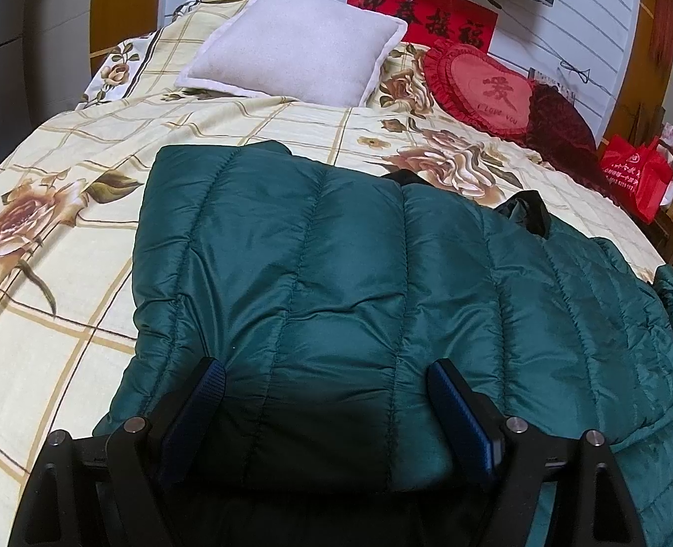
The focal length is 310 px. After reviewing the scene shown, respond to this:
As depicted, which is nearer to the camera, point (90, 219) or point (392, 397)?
point (392, 397)

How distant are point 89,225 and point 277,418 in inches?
8.94

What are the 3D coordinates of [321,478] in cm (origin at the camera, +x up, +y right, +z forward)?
(-6.3, -0.4, 7.9)

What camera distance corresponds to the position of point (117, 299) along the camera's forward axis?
0.15 meters

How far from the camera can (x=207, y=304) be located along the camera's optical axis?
10.7 centimetres

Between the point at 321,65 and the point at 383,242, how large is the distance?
539 millimetres

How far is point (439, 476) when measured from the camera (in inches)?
3.09

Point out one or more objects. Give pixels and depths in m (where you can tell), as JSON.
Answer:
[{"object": "bed", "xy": [44, 345]}, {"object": "red heart cushion", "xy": [482, 92], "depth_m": 0.731}, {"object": "white pillow", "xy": [298, 47], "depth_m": 0.480}, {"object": "red banner", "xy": [427, 22]}, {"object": "red bag", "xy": [635, 176]}]

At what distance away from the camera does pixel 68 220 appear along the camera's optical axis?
0.18 meters

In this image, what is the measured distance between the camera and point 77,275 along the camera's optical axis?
15.4cm

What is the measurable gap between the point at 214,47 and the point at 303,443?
680mm

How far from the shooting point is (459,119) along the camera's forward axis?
0.78 m

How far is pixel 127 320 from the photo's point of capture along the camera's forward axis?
0.14m

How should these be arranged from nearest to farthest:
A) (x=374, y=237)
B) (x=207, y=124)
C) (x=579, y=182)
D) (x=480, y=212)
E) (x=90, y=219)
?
(x=374, y=237) < (x=480, y=212) < (x=90, y=219) < (x=207, y=124) < (x=579, y=182)

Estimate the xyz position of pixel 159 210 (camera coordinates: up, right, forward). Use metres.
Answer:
(0.030, -0.082, 0.123)

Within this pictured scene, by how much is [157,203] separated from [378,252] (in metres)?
0.11

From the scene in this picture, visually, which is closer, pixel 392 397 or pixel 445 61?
pixel 392 397

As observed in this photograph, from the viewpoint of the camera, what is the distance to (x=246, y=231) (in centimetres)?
12.2
